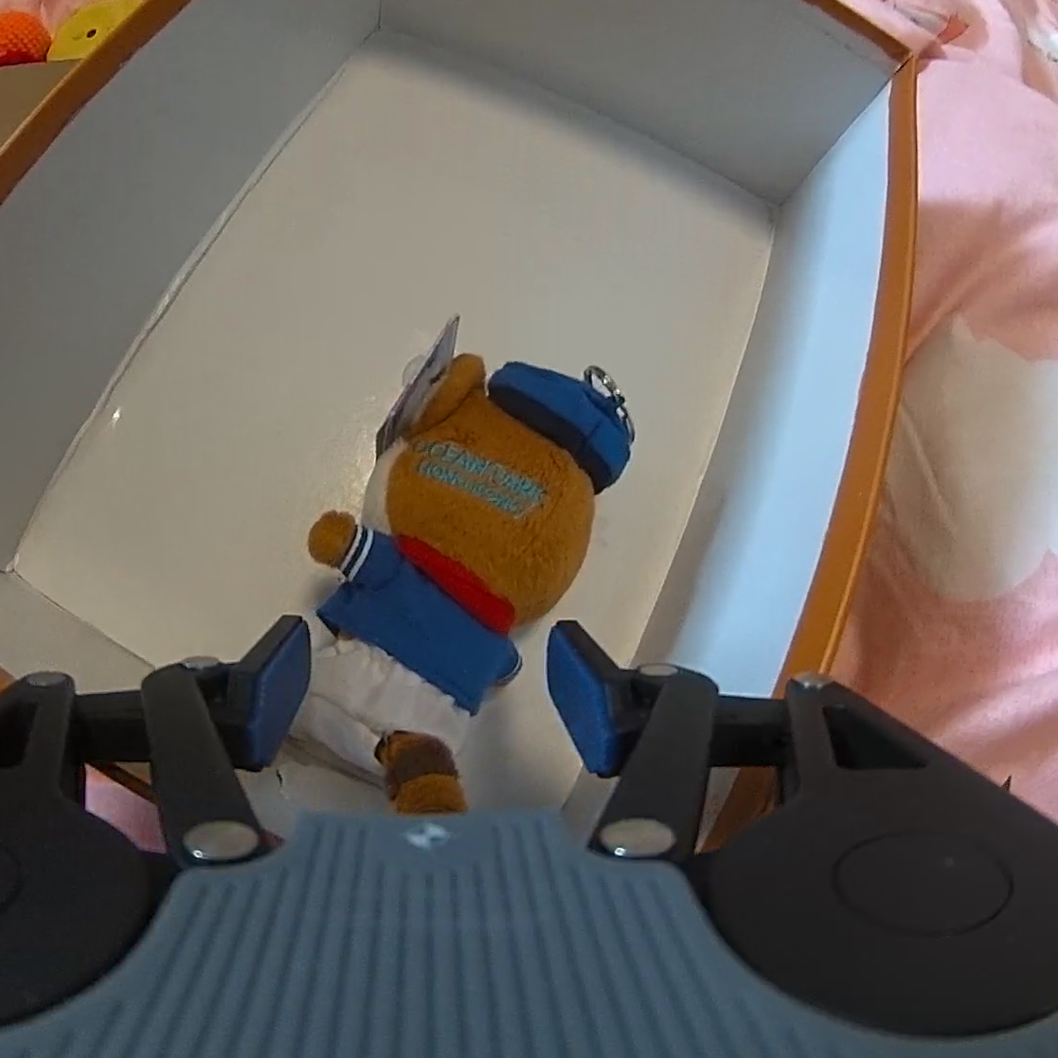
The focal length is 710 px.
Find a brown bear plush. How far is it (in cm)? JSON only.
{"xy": [472, 536], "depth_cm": 18.1}
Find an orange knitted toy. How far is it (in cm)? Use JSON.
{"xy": [8, 40], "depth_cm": 24.6}
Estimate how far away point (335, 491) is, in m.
0.243
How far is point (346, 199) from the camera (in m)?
0.274
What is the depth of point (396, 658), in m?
0.173
